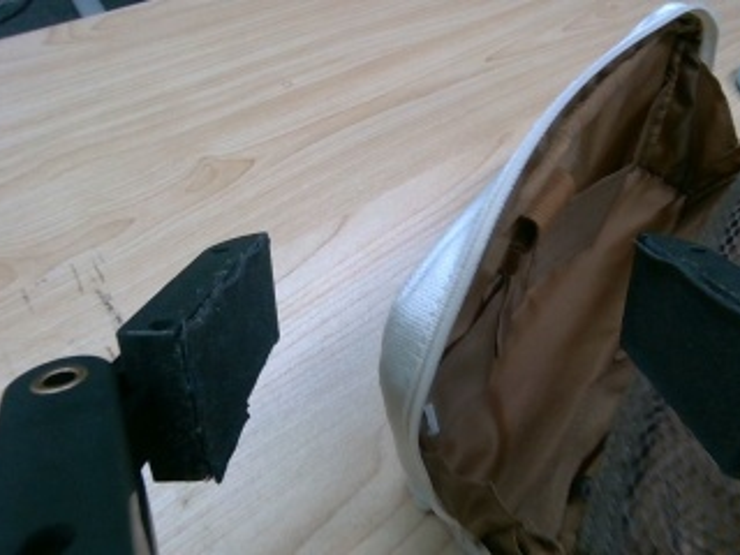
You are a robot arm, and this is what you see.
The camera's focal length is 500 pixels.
Q: Depth of the spot at pixel (105, 382) from the viewer?
A: 72 millimeters
Q: which is deeper the spot at pixel (28, 105) or the spot at pixel (156, 248)
A: the spot at pixel (28, 105)
Q: what's the real distance the spot at pixel (243, 128) to the spot at pixel (105, 382)
A: 243 millimeters
Q: Camera-wise, the spot at pixel (21, 79) or the spot at pixel (391, 260), which is closer?
A: the spot at pixel (391, 260)
Q: Give me the depth of the spot at pixel (422, 278).
A: 117 millimeters
Q: How much is the distance from the spot at pixel (28, 105) to the spot at pixel (422, 278)?
A: 291 millimeters
